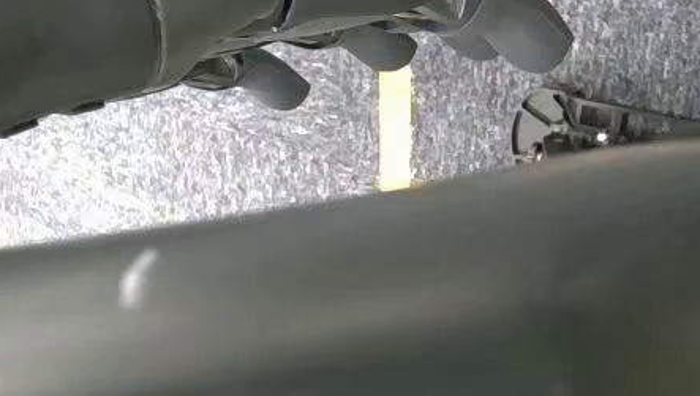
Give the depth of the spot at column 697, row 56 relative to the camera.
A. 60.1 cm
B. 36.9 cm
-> B.
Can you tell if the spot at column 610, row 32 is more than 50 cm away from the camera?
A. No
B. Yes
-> A.
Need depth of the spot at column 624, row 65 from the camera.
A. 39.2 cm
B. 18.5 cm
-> A.
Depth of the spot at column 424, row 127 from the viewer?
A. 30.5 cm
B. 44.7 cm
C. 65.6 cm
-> B.
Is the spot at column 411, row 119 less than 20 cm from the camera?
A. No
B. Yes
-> A.
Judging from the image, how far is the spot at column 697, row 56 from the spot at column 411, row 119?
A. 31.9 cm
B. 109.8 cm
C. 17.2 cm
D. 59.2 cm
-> C.
